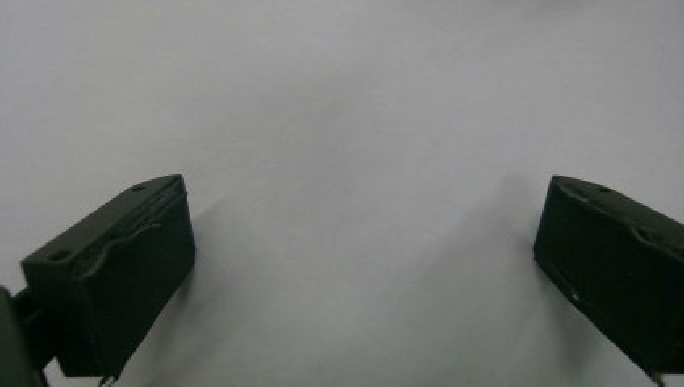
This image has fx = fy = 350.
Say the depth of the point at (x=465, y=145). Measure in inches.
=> 4.3in.
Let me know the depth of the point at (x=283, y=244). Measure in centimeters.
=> 9.6cm.
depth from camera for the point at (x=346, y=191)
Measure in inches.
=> 4.1in.
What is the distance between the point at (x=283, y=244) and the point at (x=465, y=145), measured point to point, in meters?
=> 0.063m.
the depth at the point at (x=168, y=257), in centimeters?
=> 7.4cm.
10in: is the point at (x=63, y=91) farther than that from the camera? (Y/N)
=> N.
